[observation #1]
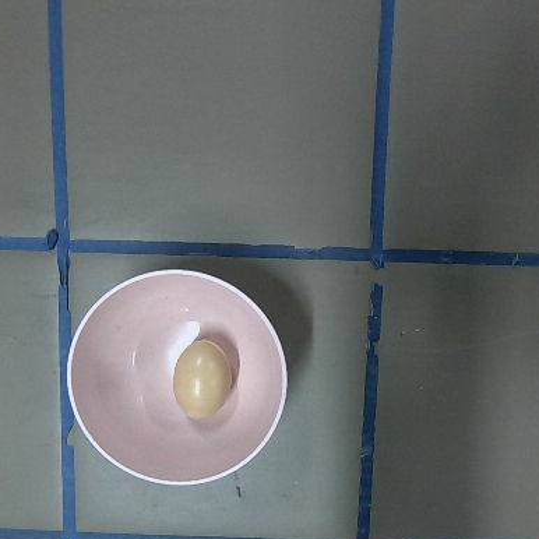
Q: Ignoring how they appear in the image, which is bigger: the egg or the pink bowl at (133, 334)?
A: the pink bowl
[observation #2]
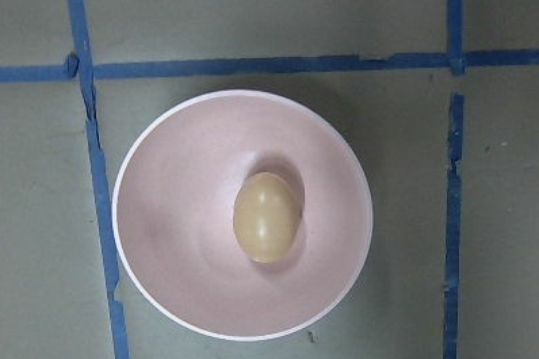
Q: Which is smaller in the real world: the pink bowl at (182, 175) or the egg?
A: the egg
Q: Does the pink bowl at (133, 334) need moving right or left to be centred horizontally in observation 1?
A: right
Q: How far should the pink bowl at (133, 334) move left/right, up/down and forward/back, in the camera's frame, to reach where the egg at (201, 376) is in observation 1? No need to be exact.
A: right 6 centimeters / down 3 centimeters / back 2 centimeters
